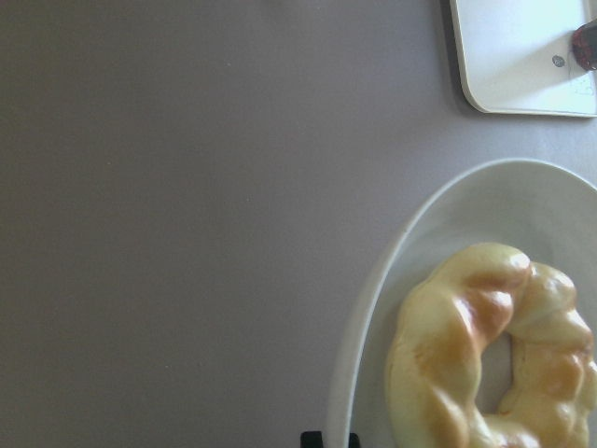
Operator: How distant is the point at (488,304) from the point at (84,28), in inches?
Robot: Approximately 12.0 in.
Operator: Of the point at (290,308) and the point at (488,304), which lies nearer to the camera?
Robot: The point at (488,304).
Operator: distance camera the point at (84,28)
Measure in inches.
Robot: Approximately 11.7 in.
Operator: At what distance from the camera does the point at (285,397) appear, in inches?
Robot: Approximately 13.8 in.
Operator: Please estimate how far the point at (79,234) lies from the point at (440,357). Measure in inches.
Robot: Approximately 9.3 in.
Operator: Please report the distance between the lens and the point at (440,357). Measure in inches.
Robot: Approximately 7.1 in.
Operator: i need the depth for the point at (79,234)
Measure in inches.
Robot: Approximately 11.3 in.
Operator: What's the camera depth reading for the point at (161,425), in inches?
Robot: Approximately 12.0 in.
